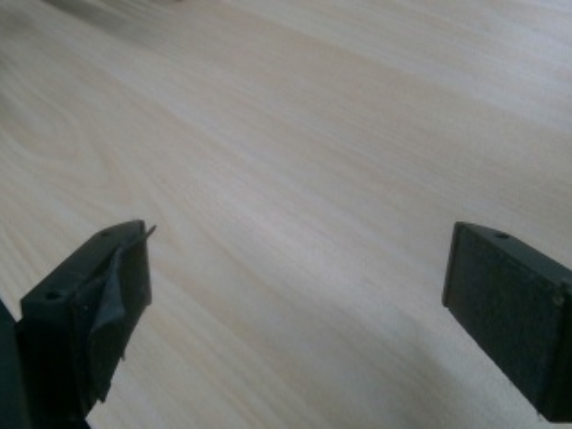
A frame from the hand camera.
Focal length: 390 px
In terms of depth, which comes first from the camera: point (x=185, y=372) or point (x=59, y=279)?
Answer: Point (x=59, y=279) is the nearer one.
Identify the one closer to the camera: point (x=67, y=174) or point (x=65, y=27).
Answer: The closer one is point (x=67, y=174).
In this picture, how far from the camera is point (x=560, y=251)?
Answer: Point (x=560, y=251) sits about 13.2 centimetres away.
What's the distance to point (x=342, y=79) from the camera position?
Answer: It's roughly 18.6 centimetres from the lens.
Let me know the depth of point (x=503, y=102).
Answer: Estimated at 16.6 centimetres.
